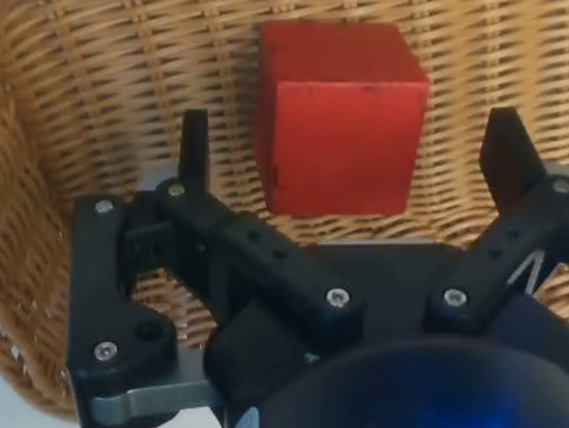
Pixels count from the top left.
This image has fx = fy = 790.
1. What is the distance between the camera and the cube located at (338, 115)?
Depth: 25.2 centimeters.
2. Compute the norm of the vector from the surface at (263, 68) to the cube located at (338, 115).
About 3.7 centimeters, straight-line.
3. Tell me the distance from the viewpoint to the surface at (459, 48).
Its depth is about 30.6 centimeters.
